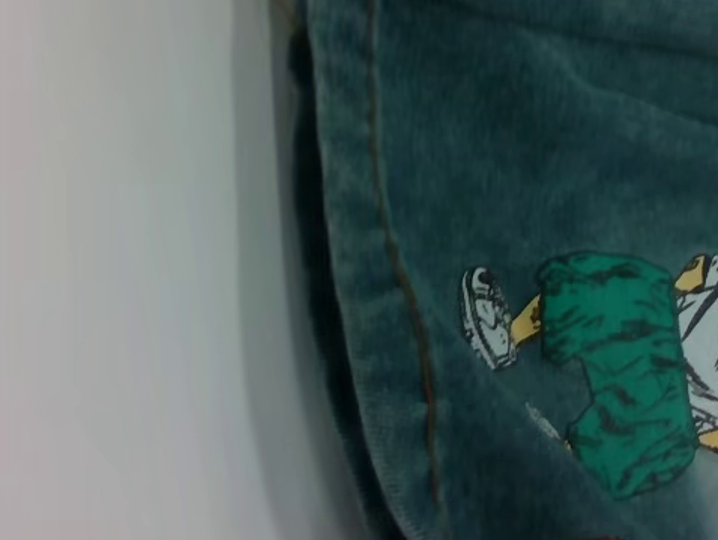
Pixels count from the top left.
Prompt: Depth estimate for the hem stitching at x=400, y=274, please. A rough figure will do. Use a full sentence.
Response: Looking through the camera, the hem stitching at x=400, y=274 is about 0.19m away.

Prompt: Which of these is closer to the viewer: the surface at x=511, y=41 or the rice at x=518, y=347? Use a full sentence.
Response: This photo doesn't show any rice.

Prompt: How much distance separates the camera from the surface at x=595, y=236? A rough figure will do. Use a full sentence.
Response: From where the picture was taken, the surface at x=595, y=236 is about 0.23m away.

